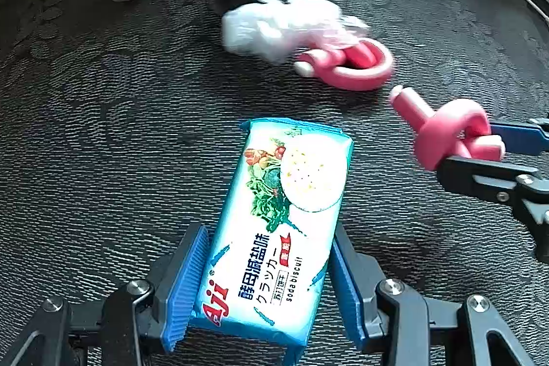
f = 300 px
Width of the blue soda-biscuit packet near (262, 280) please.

0.040 m

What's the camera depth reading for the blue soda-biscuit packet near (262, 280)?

0.094 m

